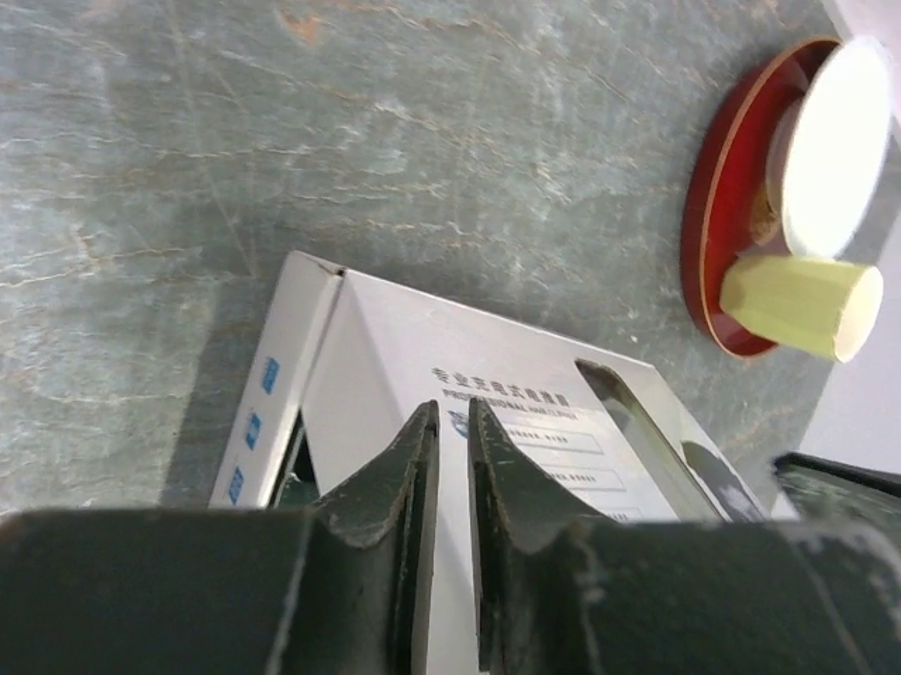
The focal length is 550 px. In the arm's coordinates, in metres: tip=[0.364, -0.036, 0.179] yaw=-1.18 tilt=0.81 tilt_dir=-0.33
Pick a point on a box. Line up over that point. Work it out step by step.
Box: at (358, 348)
Where the gripper would land: (299, 314)
Gap right in the picture ≈ 0.008 m
Gap up in the picture ≈ -0.005 m
Picture right, in the arm's axes = (cos(yaw), sin(yaw)) = (cos(-1.18), sin(-1.18)) = (0.381, -0.925)
Picture up, in the arm's axes = (-sin(yaw), cos(yaw)) = (0.925, 0.381)
Move = gap right × picture right + gap up × picture up = 0.008 × (0.381, -0.925) + (-0.005) × (0.925, 0.381) = (-0.002, -0.009) m
New position = tip + move = (0.364, -0.036) + (-0.002, -0.009) = (0.362, -0.045) m
Length of the move = √((-0.002)² + (-0.009)²) = 0.009 m
Lined up to begin with (within 0.02 m)? 0.009 < 0.02, so yes
